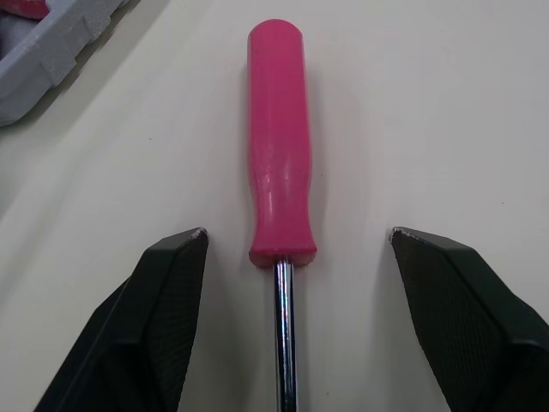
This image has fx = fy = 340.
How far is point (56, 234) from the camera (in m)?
0.099
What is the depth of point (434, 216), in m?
0.102
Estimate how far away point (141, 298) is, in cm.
6.3
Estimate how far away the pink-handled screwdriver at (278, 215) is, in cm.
9.2
